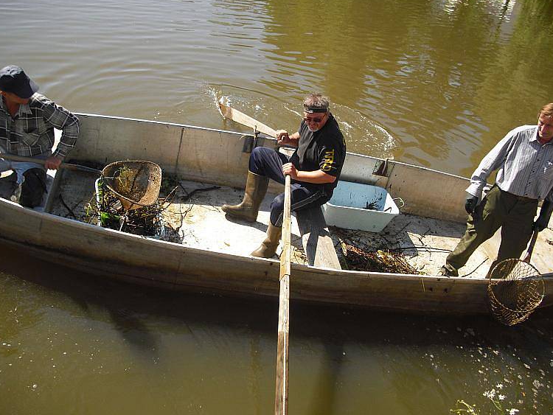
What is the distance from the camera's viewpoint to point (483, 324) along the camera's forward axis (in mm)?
4447

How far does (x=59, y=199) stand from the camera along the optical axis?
15.2ft

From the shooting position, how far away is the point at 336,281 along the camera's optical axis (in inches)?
155

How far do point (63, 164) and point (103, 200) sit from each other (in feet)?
1.76

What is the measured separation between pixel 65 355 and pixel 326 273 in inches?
90.4

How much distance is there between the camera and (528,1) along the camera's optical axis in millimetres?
19481

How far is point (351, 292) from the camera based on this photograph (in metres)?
4.06

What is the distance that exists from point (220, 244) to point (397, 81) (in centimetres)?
727

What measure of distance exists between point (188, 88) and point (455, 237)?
223 inches

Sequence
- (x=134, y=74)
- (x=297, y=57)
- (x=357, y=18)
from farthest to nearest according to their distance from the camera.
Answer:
(x=357, y=18) → (x=297, y=57) → (x=134, y=74)

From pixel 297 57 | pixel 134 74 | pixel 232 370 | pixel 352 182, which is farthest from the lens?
pixel 297 57

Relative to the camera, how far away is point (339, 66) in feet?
33.8

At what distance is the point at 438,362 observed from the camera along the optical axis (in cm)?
400

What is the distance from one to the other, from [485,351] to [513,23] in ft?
52.7

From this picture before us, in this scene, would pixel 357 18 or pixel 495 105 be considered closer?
pixel 495 105

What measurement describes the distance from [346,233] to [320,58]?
6.96 m

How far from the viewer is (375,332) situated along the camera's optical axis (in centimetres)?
417

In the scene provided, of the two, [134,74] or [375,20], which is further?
[375,20]

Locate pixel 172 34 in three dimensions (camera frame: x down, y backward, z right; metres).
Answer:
(-4.21, -10.32, -2.52)

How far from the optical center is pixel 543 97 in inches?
402

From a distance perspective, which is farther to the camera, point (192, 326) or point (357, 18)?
point (357, 18)

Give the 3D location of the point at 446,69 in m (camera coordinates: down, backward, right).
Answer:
(-3.60, -11.06, 4.44)

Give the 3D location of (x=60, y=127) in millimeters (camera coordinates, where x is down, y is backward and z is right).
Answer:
(-756, -4024, -2050)
